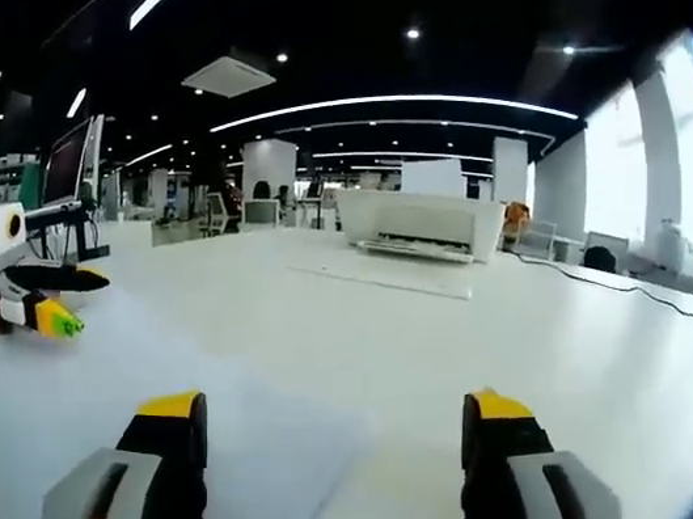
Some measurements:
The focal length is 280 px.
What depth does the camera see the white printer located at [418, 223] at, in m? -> ~0.672 m
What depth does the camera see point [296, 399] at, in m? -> ~0.148 m
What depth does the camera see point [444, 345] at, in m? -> ~0.223 m
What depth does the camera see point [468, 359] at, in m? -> ~0.198 m
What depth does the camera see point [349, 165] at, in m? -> ~5.412 m
